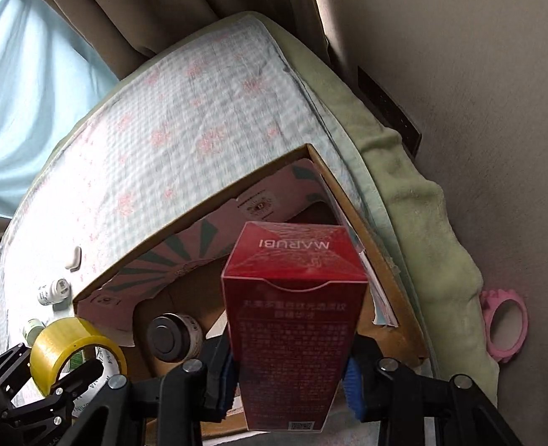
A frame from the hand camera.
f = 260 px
<question>How much distance separates the camera from point 271,82? Use a full sentence.</question>
<answer>From where the picture was taken, point 271,82 is about 0.347 meters away.</answer>
<question>Which of the red carton near 294,321 or point 224,90 is the shorter distance from the camera? Use a full sentence.</question>
<answer>Between the red carton near 294,321 and point 224,90, the one closer to the camera is the red carton near 294,321.</answer>
<question>Estimate the distance from the camera to the round dark-capped jar near 172,336. Use a full sentence.</question>
<answer>The depth of the round dark-capped jar near 172,336 is 0.232 meters.</answer>
<question>Check which of the box near 388,284 and point 403,75 is farther from the camera. Use a full sentence.</question>
<answer>Between the box near 388,284 and point 403,75, the greater distance from the camera belongs to point 403,75.</answer>
<question>Can you tell if point 303,292 is closer to the camera than point 131,216?</question>
<answer>yes</answer>
<question>Which is nearer to us in this shot, point 470,359 or point 143,183? Use a full sentence.</question>
<answer>Looking at point 470,359 and point 143,183, the camera sits closer to point 470,359.</answer>
